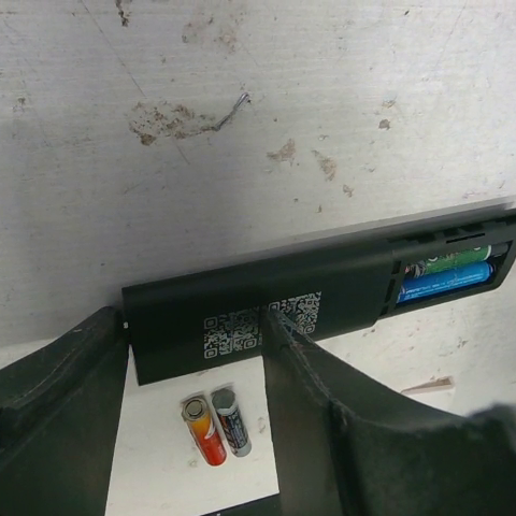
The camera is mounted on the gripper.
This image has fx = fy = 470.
### An arrow drawn on the photo from the reddish battery at (x=195, y=411) to the blue battery at (x=432, y=284) points which way horizontally, right or left?
[A] left [B] right
[B]

### A caption banner slides in from one edge of the photo. From which edge, bottom or top, must it come to cover the blue battery at (x=432, y=284) before the reddish battery at (x=195, y=411)?
[A] top [B] bottom
[A]

### A scanner reads this picture one horizontal line at a time, beginning with the bottom line. Which of the dark battery at (x=224, y=395) or the blue battery at (x=432, y=284) does it reach first?
[A] the dark battery [B] the blue battery
[A]

